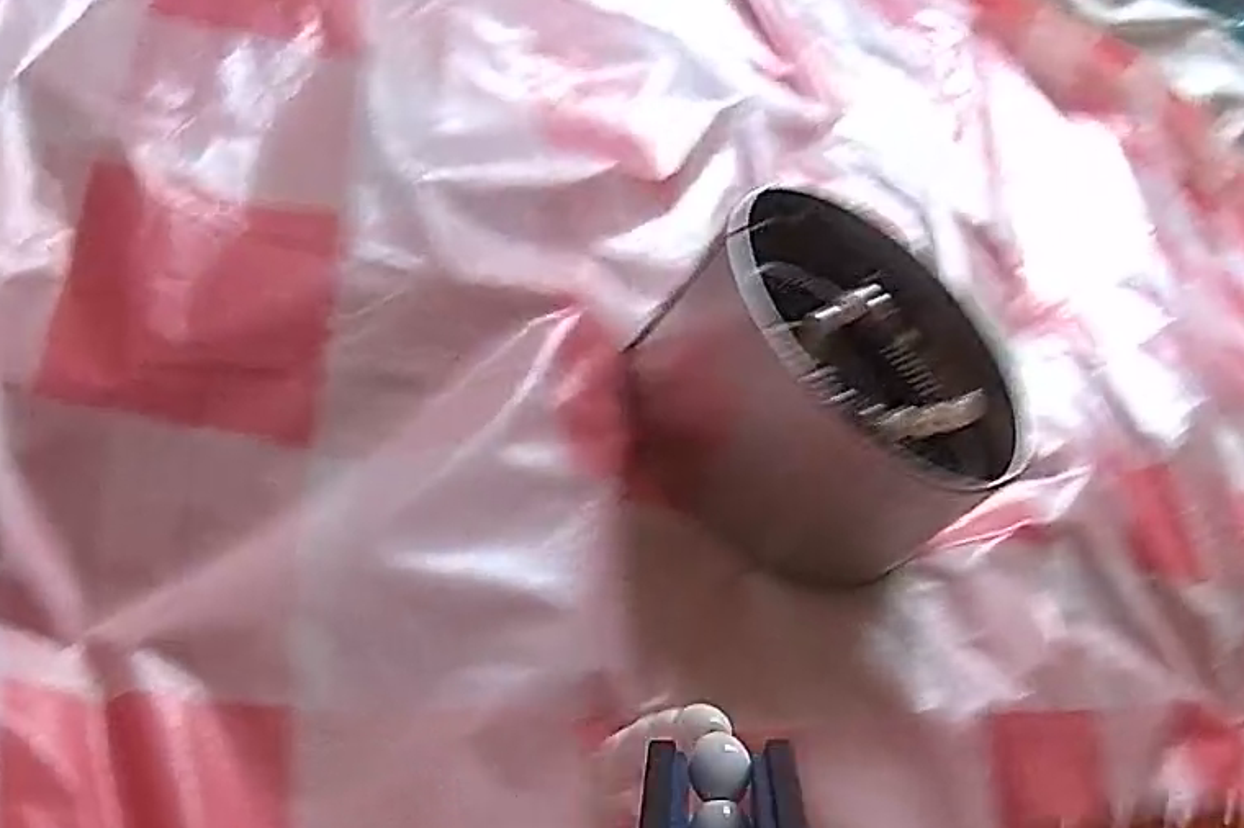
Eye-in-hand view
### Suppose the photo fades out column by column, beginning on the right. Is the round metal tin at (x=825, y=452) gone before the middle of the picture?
Yes

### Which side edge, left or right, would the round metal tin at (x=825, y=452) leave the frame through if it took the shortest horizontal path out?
Right

